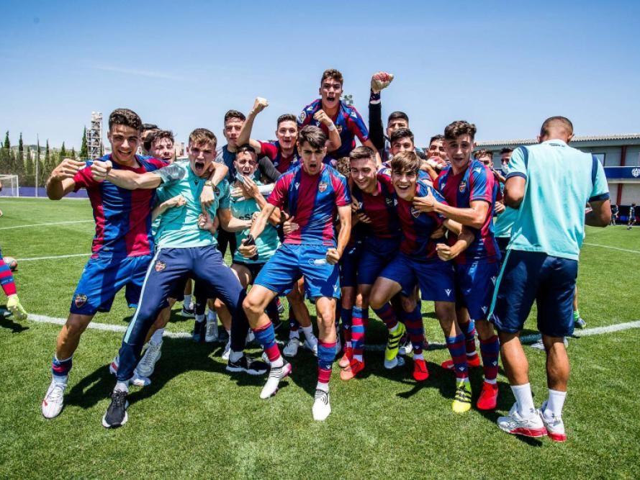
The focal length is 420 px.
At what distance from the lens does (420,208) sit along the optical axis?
3.78m

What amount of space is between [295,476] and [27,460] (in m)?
1.87

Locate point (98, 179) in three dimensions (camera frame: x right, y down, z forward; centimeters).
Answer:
(-183, -50, 350)

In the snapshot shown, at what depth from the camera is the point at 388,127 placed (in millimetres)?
6040

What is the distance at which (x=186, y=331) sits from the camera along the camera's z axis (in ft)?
18.9

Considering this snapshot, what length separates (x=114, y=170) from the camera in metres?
3.63

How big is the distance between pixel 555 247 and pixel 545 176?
0.57m

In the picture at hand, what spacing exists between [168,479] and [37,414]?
1.59 m

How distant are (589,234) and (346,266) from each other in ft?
76.1

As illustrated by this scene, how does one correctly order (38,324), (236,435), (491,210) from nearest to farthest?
(236,435)
(491,210)
(38,324)

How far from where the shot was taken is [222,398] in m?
3.89

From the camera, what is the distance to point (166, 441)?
10.5 ft

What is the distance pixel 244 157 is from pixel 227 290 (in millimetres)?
1610

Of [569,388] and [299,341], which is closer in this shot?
[569,388]

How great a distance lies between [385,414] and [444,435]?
0.53 meters

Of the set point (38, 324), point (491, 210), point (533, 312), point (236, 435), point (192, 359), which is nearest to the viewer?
point (236, 435)

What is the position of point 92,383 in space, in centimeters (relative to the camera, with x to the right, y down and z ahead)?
(-223, 140, 415)

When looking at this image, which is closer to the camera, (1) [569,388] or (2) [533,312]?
(1) [569,388]

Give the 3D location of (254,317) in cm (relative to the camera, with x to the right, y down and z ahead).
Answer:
(-63, 74, 403)

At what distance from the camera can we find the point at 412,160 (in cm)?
390

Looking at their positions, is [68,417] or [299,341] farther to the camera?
[299,341]

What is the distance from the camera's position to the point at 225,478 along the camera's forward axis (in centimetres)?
278

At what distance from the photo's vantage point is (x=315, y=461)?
298cm
